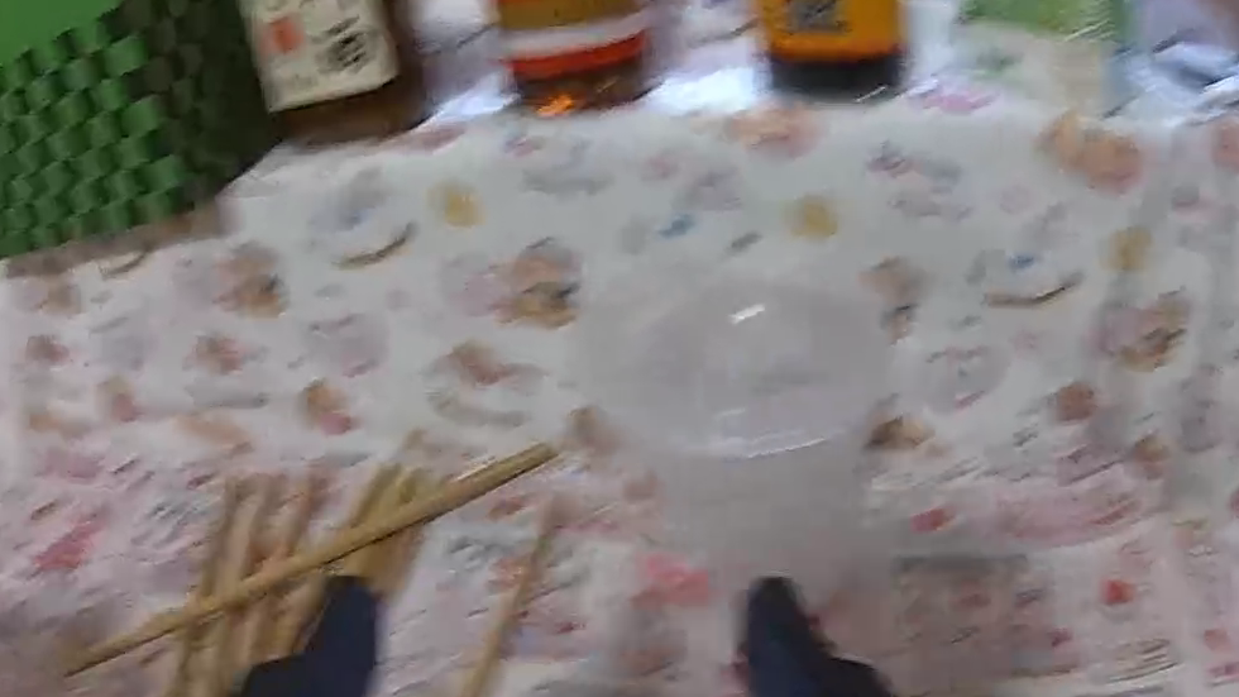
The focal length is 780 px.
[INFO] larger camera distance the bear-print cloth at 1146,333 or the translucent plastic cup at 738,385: the bear-print cloth
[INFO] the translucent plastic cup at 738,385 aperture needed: 7.3 centimeters
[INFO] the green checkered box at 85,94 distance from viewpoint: 25.5 centimeters
